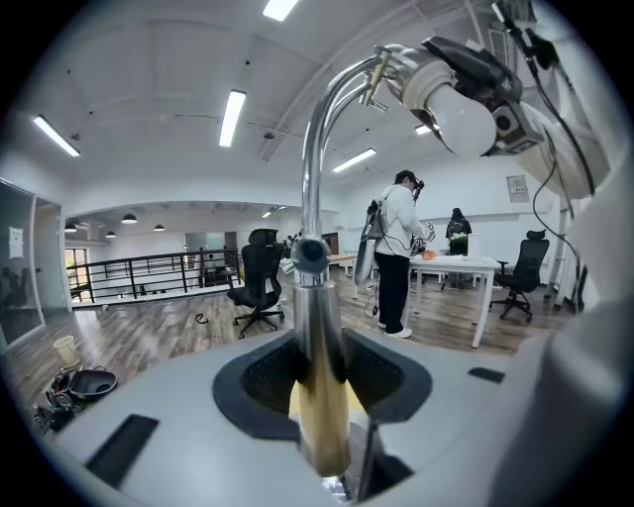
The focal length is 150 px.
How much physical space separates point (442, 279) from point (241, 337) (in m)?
3.955

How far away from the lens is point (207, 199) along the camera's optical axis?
9.321 feet

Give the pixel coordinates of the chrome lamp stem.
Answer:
[318, 337]

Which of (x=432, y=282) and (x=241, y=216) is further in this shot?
(x=241, y=216)

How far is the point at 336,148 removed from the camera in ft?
10.724

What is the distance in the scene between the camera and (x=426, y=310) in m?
1.760

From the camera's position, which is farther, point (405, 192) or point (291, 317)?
point (291, 317)

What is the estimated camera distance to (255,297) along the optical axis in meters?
1.428

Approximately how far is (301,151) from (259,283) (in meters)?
3.533

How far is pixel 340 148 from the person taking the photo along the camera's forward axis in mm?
3264

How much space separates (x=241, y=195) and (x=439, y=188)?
15.863 ft

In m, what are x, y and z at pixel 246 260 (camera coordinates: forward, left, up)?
(1.330, 0.694, -0.059)

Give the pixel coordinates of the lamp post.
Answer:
(320, 387)

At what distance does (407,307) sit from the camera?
55.10 inches

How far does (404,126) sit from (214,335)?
474.2 cm

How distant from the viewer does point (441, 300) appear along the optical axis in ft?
6.474

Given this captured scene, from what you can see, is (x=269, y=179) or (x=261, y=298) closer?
(x=261, y=298)

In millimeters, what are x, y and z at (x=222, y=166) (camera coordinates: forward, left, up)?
(2936, 2346, 2127)

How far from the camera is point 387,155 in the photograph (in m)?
3.305
